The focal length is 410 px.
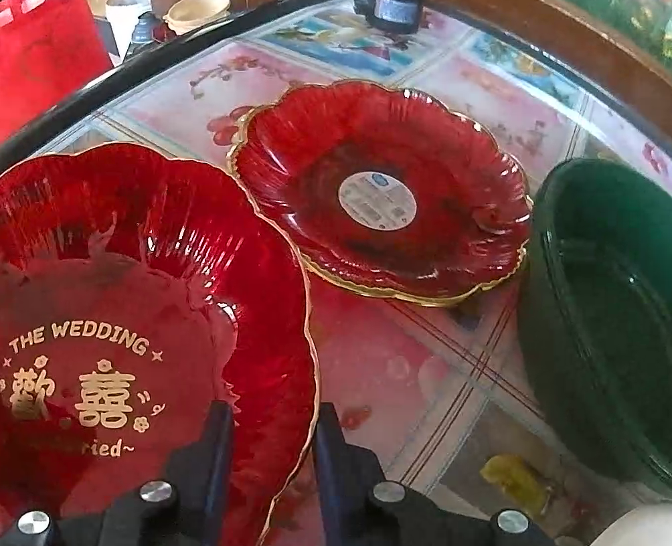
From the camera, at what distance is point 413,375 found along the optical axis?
172 millimetres

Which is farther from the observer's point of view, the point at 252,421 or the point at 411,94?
the point at 411,94

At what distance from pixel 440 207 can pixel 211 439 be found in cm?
18.0

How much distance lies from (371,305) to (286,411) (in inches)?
2.90

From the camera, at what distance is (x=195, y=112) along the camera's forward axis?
253 millimetres

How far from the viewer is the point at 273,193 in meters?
0.203

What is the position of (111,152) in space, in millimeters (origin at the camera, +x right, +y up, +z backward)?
(-103, 59, -168)

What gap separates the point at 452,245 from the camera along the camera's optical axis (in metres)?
0.209

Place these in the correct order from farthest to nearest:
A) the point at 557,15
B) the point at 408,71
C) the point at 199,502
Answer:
the point at 557,15 → the point at 408,71 → the point at 199,502

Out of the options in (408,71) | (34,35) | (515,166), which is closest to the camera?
(515,166)

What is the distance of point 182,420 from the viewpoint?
14.3 centimetres

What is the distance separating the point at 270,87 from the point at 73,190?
0.541 feet

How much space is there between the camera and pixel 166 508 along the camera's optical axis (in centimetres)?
6.5

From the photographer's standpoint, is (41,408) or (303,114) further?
(303,114)

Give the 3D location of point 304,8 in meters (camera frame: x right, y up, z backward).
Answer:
(-0.023, 0.287, -0.380)

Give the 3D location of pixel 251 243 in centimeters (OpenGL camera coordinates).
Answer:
(-3.3, 1.2, -16.1)

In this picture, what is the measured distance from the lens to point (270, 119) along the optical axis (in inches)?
8.56

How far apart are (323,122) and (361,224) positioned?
7.4 centimetres

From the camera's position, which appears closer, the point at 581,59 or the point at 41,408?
the point at 41,408

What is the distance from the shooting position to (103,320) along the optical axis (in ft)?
0.520

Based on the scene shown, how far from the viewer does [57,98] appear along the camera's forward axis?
44.3 cm

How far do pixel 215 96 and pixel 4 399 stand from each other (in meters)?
0.234

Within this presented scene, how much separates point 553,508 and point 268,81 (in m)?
0.317
